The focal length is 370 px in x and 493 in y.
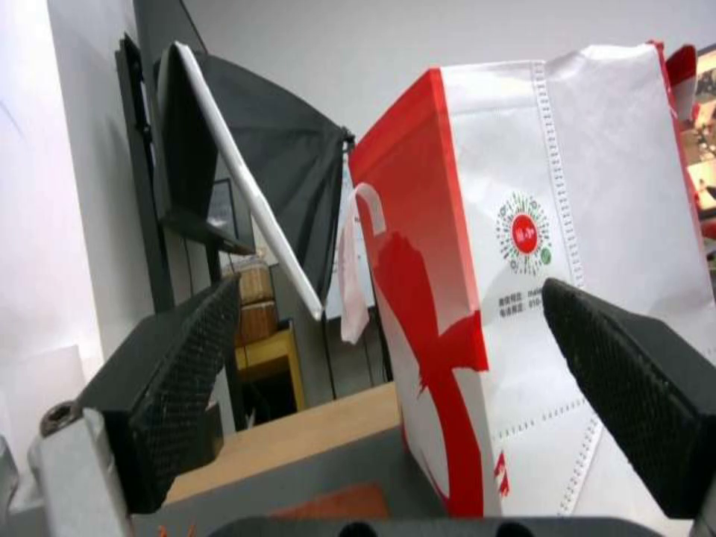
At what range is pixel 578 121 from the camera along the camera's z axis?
302mm

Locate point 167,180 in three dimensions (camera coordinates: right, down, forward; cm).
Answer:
(-47.0, -16.4, 89.4)

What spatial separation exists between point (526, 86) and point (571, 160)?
6.0cm

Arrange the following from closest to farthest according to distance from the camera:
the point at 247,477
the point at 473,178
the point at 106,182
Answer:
the point at 473,178, the point at 247,477, the point at 106,182

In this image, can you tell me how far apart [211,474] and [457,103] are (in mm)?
761

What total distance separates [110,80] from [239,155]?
44.9cm

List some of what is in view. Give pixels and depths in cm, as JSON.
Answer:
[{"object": "takeout bag", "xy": [523, 298], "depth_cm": 29.2}]

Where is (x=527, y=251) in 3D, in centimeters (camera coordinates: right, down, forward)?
(13.6, -1.1, 29.2)

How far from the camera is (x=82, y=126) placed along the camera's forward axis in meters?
0.949

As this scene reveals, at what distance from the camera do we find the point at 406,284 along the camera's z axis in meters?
0.360

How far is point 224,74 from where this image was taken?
1.112 m

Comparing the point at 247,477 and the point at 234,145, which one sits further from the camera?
the point at 234,145

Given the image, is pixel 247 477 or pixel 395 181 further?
pixel 247 477

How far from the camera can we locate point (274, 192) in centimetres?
119.1

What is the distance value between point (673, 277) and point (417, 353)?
0.234 metres

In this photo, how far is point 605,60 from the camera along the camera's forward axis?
11.93 inches

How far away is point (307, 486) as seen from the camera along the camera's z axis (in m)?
0.575

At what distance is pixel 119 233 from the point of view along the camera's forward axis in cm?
104.4
